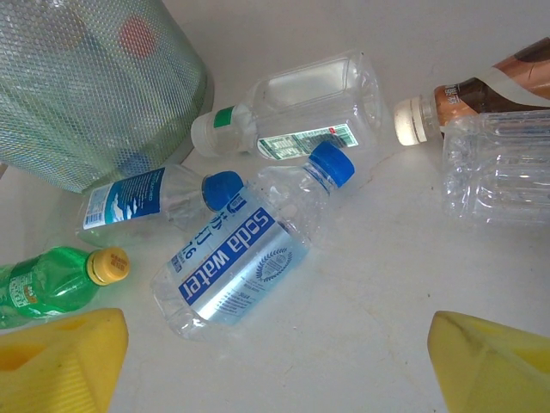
Prompt: In a nearest-first ordering of the brown bottle seen at x=514, y=85 and the green bottle seen at x=56, y=283 by distance from the camera, would placing the green bottle seen at x=56, y=283 first be correct or wrong? Return JSON.
Response: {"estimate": "wrong"}

Prompt: Is it untrue that the blue-capped bottle seen at x=259, y=237 is not left of the green bottle seen at x=56, y=283? Return JSON.
Response: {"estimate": "no"}

Prompt: To guard the green bottle seen at x=56, y=283 against a sideways collision with the brown bottle seen at x=514, y=85, on which side of the green bottle seen at x=56, y=283 should a bumper go, right or left? Return JSON.
Response: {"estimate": "right"}

Prompt: If a loop walks image rows from top to bottom, which of the brown bottle seen at x=514, y=85 or the blue-capped bottle seen at x=259, y=237 does it hit last? Return JSON.
Response: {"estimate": "the blue-capped bottle"}

Prompt: If the image's left-right axis were reversed, which side of the brown bottle seen at x=514, y=85 would the blue-capped bottle seen at x=259, y=237 be on: left or right? Return JSON.
Response: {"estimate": "right"}

Prompt: A helper must lay a rope straight from the camera to one object. Which requires the longest rope, the brown bottle seen at x=514, y=85 or the green bottle seen at x=56, y=283? Return JSON.
Response: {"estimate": "the green bottle"}

